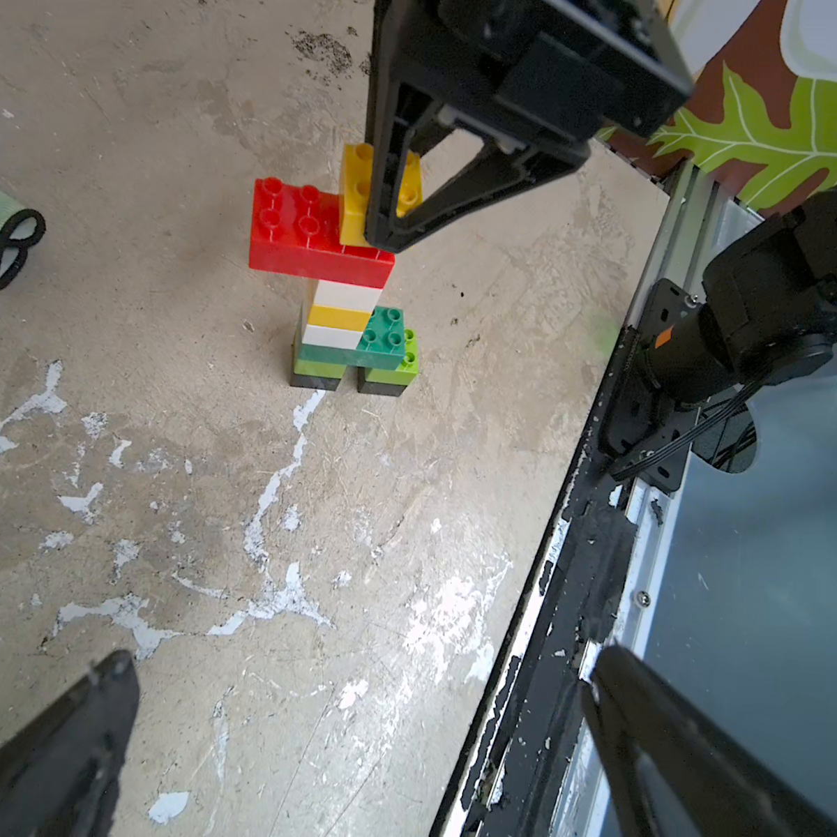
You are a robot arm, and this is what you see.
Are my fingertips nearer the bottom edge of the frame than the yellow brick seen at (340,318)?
Yes
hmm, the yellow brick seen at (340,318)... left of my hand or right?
Left
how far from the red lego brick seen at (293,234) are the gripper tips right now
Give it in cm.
Roughly 16.2cm
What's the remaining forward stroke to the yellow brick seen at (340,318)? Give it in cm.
Roughly 17.8cm
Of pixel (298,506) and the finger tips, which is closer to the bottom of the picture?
The finger tips
